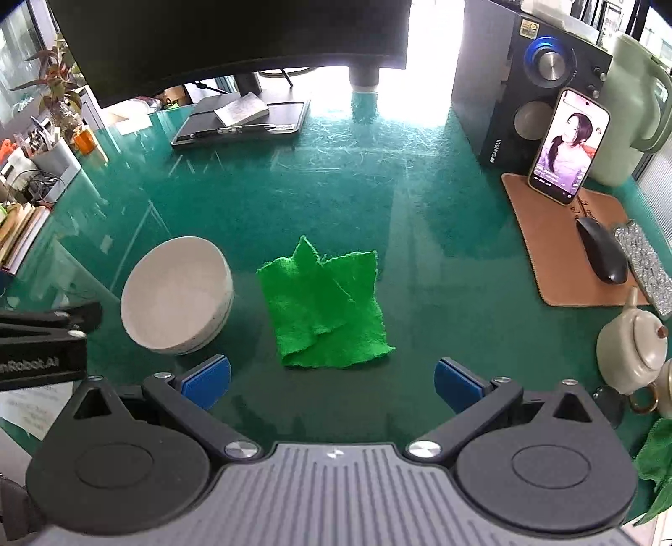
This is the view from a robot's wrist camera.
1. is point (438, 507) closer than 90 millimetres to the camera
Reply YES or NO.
YES
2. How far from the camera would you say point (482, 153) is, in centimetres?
37.1 centimetres
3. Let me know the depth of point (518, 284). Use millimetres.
292 millimetres
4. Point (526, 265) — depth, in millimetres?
303 millimetres
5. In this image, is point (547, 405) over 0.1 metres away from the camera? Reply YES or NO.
NO
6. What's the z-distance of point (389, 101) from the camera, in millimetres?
486 millimetres
